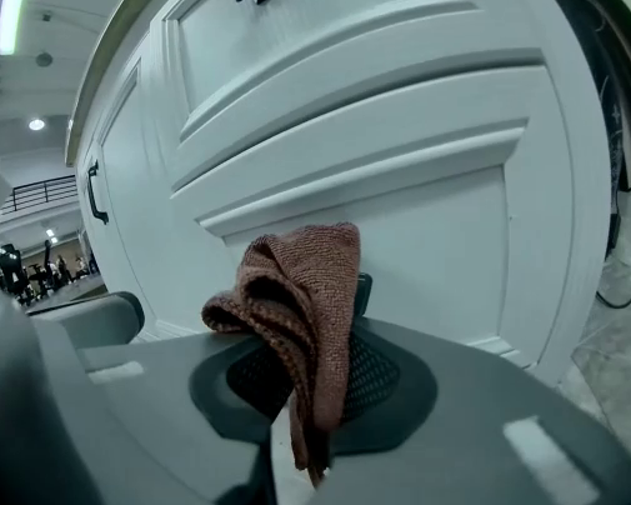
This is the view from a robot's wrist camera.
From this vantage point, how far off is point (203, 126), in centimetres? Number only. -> 10.9
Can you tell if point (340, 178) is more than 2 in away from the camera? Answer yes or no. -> Yes
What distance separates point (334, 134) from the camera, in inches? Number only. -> 3.3
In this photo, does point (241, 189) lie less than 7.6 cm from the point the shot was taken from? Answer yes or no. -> No
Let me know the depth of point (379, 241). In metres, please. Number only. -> 0.108
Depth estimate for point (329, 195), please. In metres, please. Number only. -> 0.102
